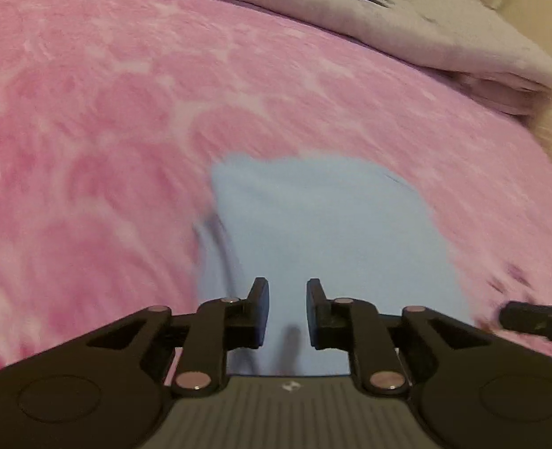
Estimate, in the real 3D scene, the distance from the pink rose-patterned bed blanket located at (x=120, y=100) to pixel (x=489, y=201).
About 547 mm apart.
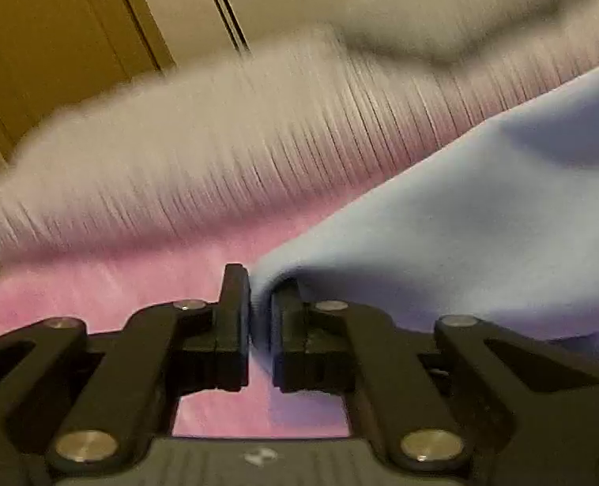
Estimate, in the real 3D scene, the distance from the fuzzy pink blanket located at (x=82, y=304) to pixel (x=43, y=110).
About 1444 mm apart.
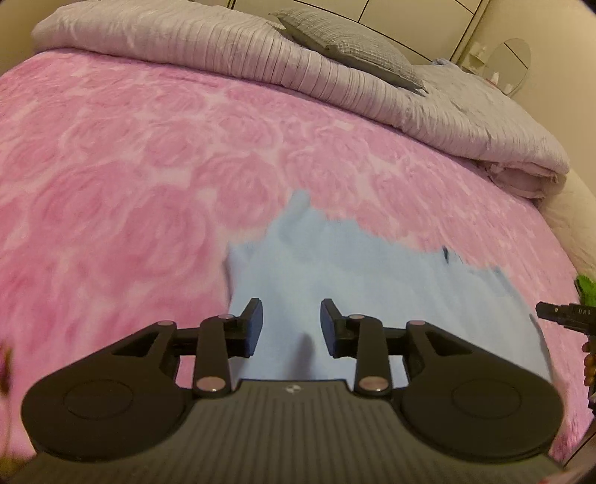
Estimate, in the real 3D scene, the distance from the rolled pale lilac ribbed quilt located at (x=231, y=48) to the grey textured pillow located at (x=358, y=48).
About 303 mm apart.
